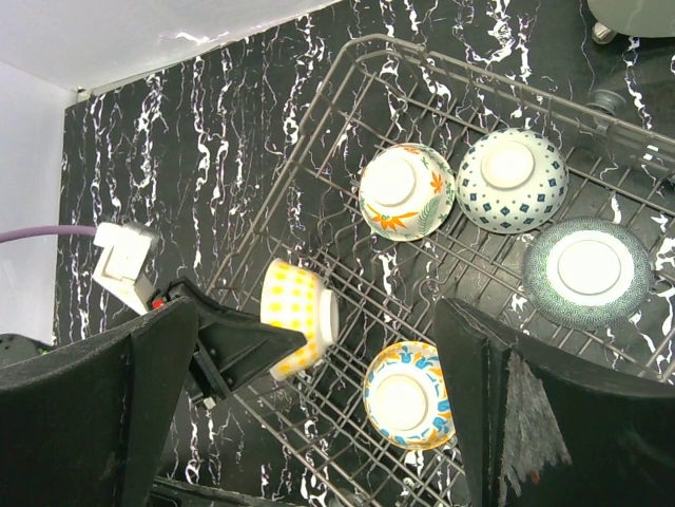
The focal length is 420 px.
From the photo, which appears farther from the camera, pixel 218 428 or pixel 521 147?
pixel 218 428

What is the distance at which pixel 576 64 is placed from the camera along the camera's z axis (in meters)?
0.452

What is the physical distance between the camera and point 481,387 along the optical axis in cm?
10.6

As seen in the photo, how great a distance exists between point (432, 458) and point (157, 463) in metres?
0.427

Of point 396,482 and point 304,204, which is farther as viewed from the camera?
point 304,204

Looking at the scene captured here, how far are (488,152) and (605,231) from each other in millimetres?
133

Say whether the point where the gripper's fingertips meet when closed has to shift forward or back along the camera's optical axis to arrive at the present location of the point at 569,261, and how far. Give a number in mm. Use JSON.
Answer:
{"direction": "forward", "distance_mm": 229}

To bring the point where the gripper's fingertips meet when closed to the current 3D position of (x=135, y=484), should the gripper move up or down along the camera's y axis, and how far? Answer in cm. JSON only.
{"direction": "down", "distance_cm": 3.9}

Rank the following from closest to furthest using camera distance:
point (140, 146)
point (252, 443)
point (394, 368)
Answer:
point (394, 368) < point (252, 443) < point (140, 146)

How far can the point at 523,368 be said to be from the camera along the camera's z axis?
0.274 ft

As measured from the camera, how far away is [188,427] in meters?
0.639

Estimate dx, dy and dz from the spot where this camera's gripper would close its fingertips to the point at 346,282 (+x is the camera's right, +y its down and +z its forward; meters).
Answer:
(0.019, 0.016, 0.393)

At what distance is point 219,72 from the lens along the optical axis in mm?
689

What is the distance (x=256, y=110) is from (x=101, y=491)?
0.628m

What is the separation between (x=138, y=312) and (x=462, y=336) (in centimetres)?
26.7

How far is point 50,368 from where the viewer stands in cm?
8.0

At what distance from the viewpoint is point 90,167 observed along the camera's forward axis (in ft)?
2.681

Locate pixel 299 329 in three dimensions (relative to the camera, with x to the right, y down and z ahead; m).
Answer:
(-0.035, 0.064, 0.375)

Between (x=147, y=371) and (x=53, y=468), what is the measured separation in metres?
0.037

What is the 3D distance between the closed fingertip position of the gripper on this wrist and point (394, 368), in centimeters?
32.4

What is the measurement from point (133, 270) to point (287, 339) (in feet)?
0.450

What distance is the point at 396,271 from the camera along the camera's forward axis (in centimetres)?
51.9

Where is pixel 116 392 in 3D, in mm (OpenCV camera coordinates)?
(-49, 30, 91)

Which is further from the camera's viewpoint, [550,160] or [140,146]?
[140,146]

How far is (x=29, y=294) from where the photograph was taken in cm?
81.9

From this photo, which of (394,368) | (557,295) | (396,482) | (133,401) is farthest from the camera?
(396,482)

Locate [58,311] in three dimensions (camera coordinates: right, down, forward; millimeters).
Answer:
(-554, 106, 814)
